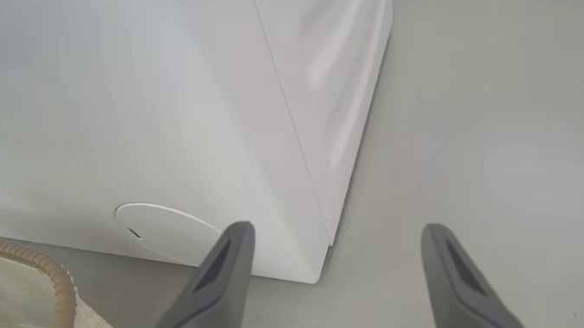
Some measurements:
Is the point at (545, 280) at less than 78 cm from the camera? True or false?
true
Depth estimate for the point at (459, 221), please. In centimeters, please. No need to be exact.
That's 40 cm.
Is the point at (514, 213) or the point at (424, 89) the nearer one?
The point at (514, 213), I think.
What depth does the camera see the point at (204, 61) at? In centimeters, please. No need to be exact.
Somewhere near 20 cm.
Now find how far the point at (545, 280) is from the point at (514, 213). In centimeters, please. No need to be exact.
~7 cm
Along the viewing direction, how far away is the point at (438, 246)? In centimeters, please. No need to be exact.
It's about 9 cm away.
Depth of the point at (232, 46) from the viewer? In centimeters, please. No need to be exact.
21 cm, roughly.
How far from the point at (204, 61) is the point at (459, 221)? In centimeters, please. No need to be exact.
They're about 30 cm apart.
